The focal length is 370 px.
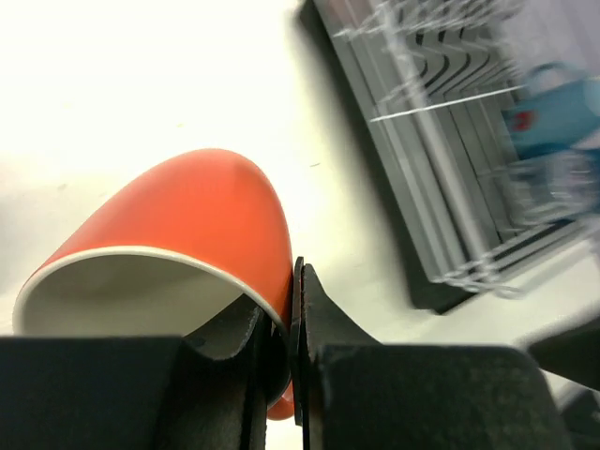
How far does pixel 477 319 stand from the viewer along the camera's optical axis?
46.1 centimetres

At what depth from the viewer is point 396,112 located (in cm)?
40.6

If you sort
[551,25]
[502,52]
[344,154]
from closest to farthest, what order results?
[344,154], [502,52], [551,25]

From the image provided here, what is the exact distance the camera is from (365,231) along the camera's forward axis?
43.0 centimetres

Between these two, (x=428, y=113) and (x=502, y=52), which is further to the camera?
(x=502, y=52)

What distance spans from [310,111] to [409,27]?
160mm

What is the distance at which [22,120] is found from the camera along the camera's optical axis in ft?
1.099

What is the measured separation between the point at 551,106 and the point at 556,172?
10.4cm

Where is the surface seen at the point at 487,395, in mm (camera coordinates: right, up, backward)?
(18, -16, -35)

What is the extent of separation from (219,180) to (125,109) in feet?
0.964

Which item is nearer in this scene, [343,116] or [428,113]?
[428,113]

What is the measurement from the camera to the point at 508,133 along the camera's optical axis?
0.486 m

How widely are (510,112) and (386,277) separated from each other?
0.945ft

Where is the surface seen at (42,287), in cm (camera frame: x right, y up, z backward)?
(-7.8, -1.7, -10.6)

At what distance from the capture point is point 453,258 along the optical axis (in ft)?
1.303

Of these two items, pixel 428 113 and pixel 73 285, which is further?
pixel 428 113

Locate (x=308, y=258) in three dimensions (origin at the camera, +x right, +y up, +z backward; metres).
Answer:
(0.003, -0.033, -0.401)

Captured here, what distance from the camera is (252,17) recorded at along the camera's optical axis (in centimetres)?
43.3

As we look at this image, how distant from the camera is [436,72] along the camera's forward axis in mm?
467

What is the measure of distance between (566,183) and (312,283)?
36.5 centimetres

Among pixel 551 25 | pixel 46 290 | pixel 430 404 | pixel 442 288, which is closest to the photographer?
pixel 430 404

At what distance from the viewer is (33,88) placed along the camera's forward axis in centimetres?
34.3

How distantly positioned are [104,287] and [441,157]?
36.6 centimetres
